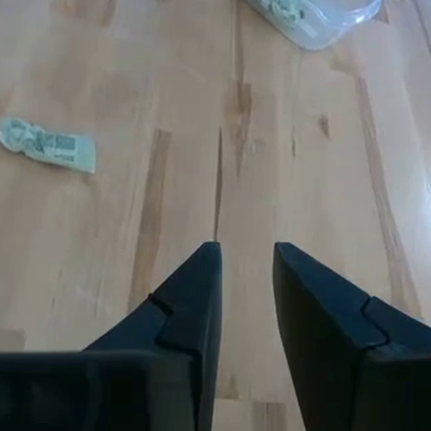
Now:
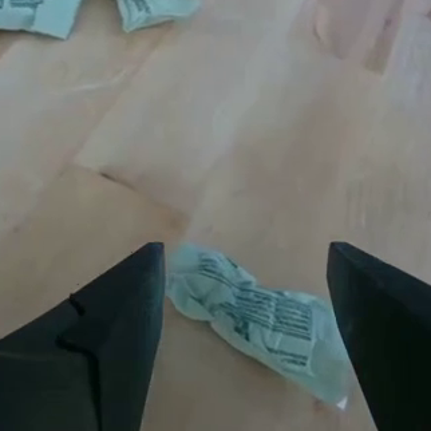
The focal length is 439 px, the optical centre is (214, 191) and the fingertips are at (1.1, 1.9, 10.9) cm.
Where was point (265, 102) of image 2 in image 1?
[40, 48]
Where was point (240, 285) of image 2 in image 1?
[36, 132]
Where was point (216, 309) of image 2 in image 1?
[25, 142]
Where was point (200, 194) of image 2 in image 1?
[8, 99]
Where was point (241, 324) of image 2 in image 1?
[39, 147]
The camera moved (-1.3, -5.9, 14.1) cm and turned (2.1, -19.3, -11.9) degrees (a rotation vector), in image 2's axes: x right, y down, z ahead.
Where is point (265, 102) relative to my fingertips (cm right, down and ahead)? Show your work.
In image 1: (40, 48)
Lens distortion: small
Corrected for the turn = (40, 48) rotated by (-2.1, 19.3, 11.9) degrees = (225, 58)
Shift in y = 58 - 102 = -44 px
Pixels from centre = 58 - 191 = -133 px
Depth = (focal length * move down - pixels from centre * move ahead) / shift = (439 * (-5.9) - (-133) * 14.1) / (-44) = (-2590.1 - (-1875.3)) / (-44) = -714.8 / (-44) = 16.2 cm
Right of the camera = (x - centre x) * depth / focal length = (265 - 214) * 16.2 / 439 = 1.9 cm
Down from the camera = (y - centre y) * depth / focal length = (102 - 191) * 16.2 / 439 = -3.3 cm
From the fingertips = (right, down, depth) - fingertips = (1.9, -3.3, 16.2) - (1.1, 1.9, 10.9) = (0.8, -5.2, 5.3) cm
Would the fingertips close on that exact spot? no
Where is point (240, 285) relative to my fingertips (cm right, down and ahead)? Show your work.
In image 1: (36, 132)
Lens distortion: small
Corrected for the turn = (36, 132) rotated by (-2.1, 19.3, 11.9) degrees = (205, 134)
Shift in y = 134 - 285 = -151 px
Pixels from centre = 134 - 191 = -57 px
Depth = (focal length * move down - pixels from centre * move ahead) / shift = (439 * (-5.9) - (-57) * 14.1) / (-151) = (-2590.1 - (-803.7)) / (-151) = -1786.4 / (-151) = 11.8 cm
Right of the camera = (x - centre x) * depth / focal length = (240 - 214) * 11.8 / 439 = 0.7 cm
Down from the camera = (y - centre y) * depth / focal length = (285 - 191) * 11.8 / 439 = 2.5 cm
From the fingertips = (right, down, depth) - fingertips = (0.7, 2.5, 11.8) - (1.1, 1.9, 10.9) = (-0.4, 0.6, 0.9) cm
Would the fingertips close on that exact spot? maybe
